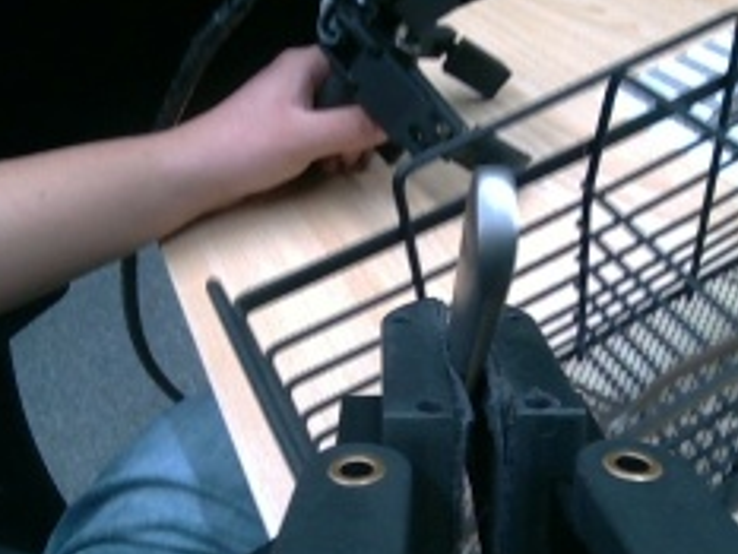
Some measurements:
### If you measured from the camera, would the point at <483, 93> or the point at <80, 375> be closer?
point at <483, 93>

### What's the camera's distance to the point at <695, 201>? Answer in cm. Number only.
36.0

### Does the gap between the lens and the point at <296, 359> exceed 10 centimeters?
yes

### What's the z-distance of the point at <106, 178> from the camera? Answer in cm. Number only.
37.7

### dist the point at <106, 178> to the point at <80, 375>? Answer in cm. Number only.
100.2

